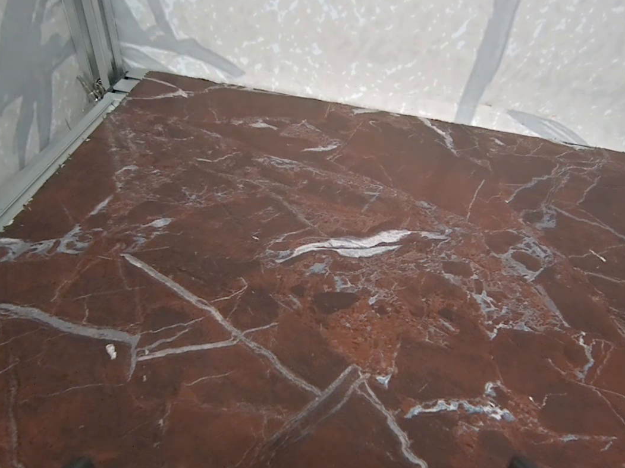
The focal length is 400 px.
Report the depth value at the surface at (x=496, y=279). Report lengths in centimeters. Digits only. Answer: 26.3
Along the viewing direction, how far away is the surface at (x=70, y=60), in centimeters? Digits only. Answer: 40.0
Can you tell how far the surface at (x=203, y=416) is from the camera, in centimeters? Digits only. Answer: 17.9
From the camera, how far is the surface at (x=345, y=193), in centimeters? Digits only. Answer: 30.6
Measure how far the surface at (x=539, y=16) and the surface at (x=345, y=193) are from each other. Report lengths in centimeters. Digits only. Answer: 25.4
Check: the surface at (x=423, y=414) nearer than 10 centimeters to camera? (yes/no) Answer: no
